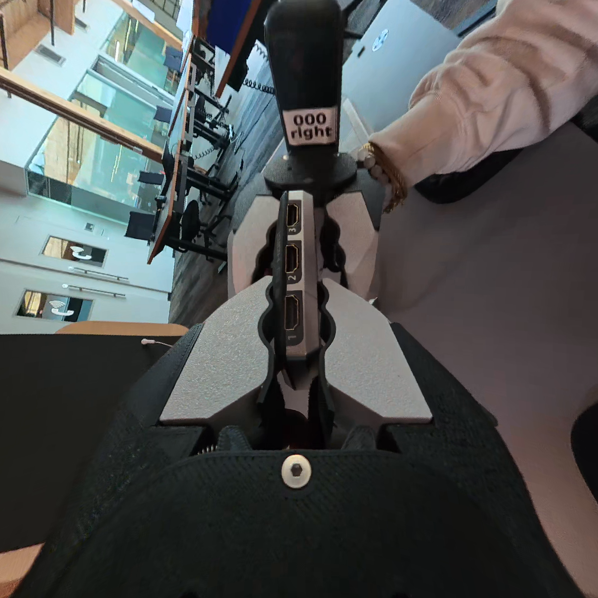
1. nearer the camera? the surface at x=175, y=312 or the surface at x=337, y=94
Comparing the surface at x=175, y=312 and the surface at x=337, y=94, the smaller distance from the camera belongs to the surface at x=337, y=94.
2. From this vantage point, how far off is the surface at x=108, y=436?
The surface at x=108, y=436 lies at roughly 59 mm from the camera.
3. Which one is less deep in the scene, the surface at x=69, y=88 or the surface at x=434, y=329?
Of the two, the surface at x=69, y=88 and the surface at x=434, y=329, the one nearest the camera is the surface at x=434, y=329.
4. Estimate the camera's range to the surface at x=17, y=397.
From where the picture was taken, the surface at x=17, y=397 is about 378 mm away.
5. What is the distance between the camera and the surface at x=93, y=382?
In camera coordinates, the surface at x=93, y=382 has a depth of 421 mm.
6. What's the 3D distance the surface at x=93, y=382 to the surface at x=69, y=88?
The Euclidean distance from the surface at x=93, y=382 to the surface at x=69, y=88 measures 7501 mm.
